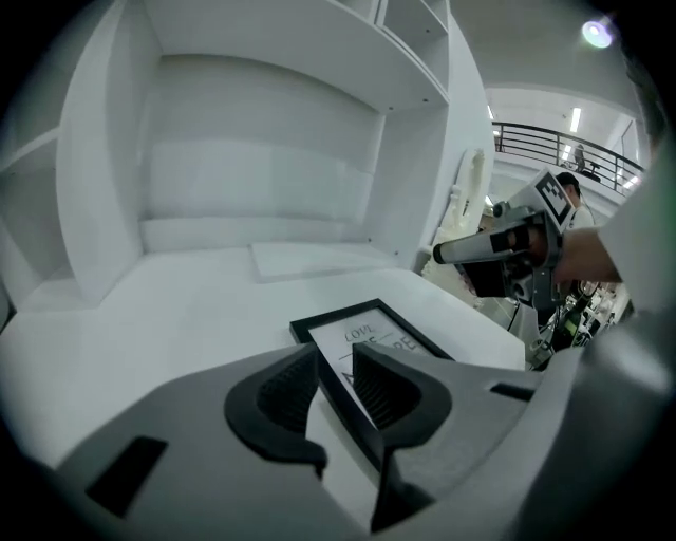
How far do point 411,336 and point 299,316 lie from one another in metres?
0.158

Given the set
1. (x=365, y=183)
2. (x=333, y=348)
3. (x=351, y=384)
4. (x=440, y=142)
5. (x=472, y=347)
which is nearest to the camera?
(x=351, y=384)

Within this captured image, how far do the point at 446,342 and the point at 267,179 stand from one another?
537mm

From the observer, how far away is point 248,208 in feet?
1.262

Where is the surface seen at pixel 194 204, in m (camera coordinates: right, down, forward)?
(-0.360, -0.162, 0.305)

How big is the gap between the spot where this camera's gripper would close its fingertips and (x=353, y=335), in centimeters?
8.8

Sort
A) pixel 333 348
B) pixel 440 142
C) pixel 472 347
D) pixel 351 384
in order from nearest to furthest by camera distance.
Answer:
1. pixel 351 384
2. pixel 333 348
3. pixel 472 347
4. pixel 440 142

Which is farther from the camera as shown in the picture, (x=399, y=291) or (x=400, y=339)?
(x=399, y=291)

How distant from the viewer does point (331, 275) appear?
34.2 cm

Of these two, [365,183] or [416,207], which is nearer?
[416,207]

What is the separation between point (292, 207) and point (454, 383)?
0.497 metres

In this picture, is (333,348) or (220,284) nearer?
(333,348)

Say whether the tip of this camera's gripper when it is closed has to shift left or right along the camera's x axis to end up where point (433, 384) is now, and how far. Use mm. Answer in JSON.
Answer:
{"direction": "right", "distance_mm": 32}

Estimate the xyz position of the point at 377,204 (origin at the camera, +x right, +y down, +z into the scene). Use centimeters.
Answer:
(14.1, -23.1, 54.1)

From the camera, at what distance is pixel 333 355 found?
0.522 ft

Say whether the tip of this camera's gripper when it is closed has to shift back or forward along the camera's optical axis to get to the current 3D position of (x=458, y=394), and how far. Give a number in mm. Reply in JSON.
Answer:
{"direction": "back", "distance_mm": 68}

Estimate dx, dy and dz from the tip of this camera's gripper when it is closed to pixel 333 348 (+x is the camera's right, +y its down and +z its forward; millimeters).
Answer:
(-14, 36, 59)

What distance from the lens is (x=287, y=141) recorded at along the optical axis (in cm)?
35.5

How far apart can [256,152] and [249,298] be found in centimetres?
37.0

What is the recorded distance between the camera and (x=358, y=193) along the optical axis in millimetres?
544

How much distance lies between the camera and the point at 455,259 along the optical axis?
0.494 feet

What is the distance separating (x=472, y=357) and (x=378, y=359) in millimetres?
227

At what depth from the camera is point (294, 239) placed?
1.539 feet

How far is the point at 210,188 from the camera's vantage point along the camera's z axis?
0.312 meters

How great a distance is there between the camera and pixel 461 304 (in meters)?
0.328

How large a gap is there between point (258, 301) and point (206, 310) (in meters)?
0.075

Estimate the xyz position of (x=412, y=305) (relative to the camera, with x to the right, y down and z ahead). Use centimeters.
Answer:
(14.6, 7.3, 29.2)
